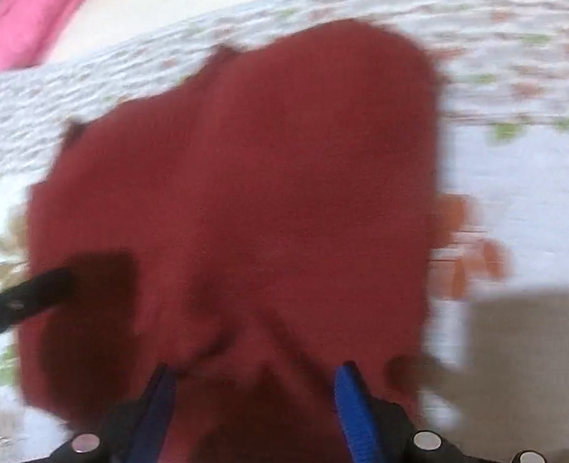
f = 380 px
Looking at the spot at pixel [265, 384] and the spot at pixel [113, 224], what sits nearer the lens is the spot at pixel [265, 384].
Relative to the camera, the spot at pixel [384, 104] sits at a depth of 23.3 cm.
Along the camera's viewing axis, the spot at pixel [66, 250] is 29.6 cm out.
From the viewpoint, the spot at pixel [60, 112] is farther than the spot at pixel [479, 322] by approximately 19.1 cm.
The estimated depth of the spot at pixel [257, 316] from the camera is 22.6 cm.
